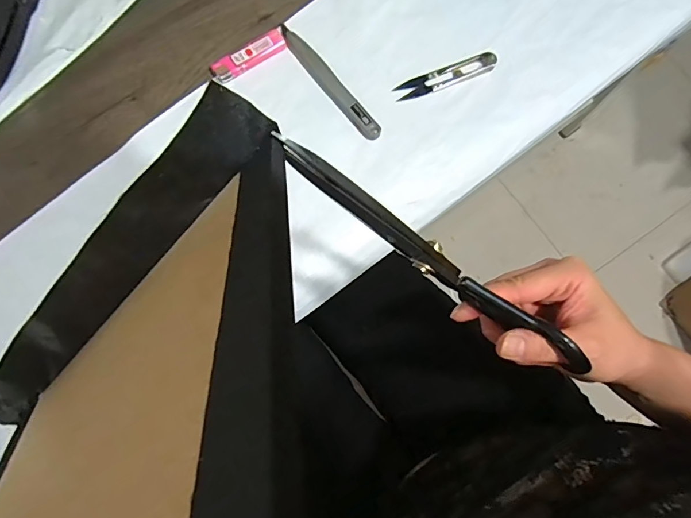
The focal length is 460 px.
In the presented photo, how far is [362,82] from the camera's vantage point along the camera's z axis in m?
0.454

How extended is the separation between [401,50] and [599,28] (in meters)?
0.206

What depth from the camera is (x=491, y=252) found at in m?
1.182

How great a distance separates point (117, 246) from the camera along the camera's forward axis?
0.216 meters

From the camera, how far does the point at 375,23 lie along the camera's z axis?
466mm

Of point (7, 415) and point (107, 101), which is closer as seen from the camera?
point (7, 415)

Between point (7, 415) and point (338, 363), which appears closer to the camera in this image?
point (7, 415)

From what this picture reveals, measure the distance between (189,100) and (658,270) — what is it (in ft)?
3.822

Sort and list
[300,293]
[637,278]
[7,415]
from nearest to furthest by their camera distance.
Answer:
[7,415] < [300,293] < [637,278]

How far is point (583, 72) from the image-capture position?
46.9 cm

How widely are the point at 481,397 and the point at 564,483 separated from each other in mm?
198

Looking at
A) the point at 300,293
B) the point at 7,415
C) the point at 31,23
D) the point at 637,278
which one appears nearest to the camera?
the point at 7,415

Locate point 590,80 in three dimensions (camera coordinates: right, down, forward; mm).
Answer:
(248, -181, 470)

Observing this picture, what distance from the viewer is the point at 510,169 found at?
1.211 metres

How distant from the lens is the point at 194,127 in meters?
0.179

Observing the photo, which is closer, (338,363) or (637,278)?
(338,363)

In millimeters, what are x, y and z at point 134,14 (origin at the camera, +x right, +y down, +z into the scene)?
(-216, -249, 468)

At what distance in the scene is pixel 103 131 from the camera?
0.441 m

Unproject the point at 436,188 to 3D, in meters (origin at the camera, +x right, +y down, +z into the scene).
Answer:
(0.089, -0.069, 0.451)

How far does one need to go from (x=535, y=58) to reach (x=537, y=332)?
0.319 metres

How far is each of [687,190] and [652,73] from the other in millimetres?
319

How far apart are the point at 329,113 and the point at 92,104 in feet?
0.768

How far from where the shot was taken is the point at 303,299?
42.7cm
